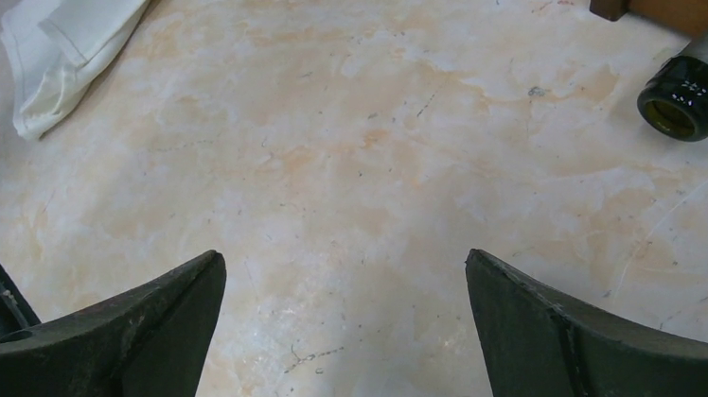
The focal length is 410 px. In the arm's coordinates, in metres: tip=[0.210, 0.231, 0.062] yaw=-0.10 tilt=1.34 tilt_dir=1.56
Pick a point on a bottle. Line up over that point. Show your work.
Bottle: at (692, 98)
Going straight down, the gripper lands at: (387, 292)
Error right in the picture ≈ 0.123 m
Error up in the picture ≈ 0.047 m
Picture right, in the arm's axes = (cos(yaw), sin(yaw)) = (cos(-0.10), sin(-0.10)) = (0.995, -0.100)
Picture up, in the arm's axes = (-sin(yaw), cos(yaw)) = (0.100, 0.995)
Move = error right × picture right + error up × picture up = 0.123 × (0.995, -0.100) + 0.047 × (0.100, 0.995) = (0.127, 0.034) m
Goal = tip + move = (0.210, 0.231) + (0.127, 0.034) = (0.337, 0.265) m
Length of the move = √(0.127² + 0.034²) = 0.131 m
Lined up before the move (within 0.02 m)? 0.131 ≥ 0.02, so no
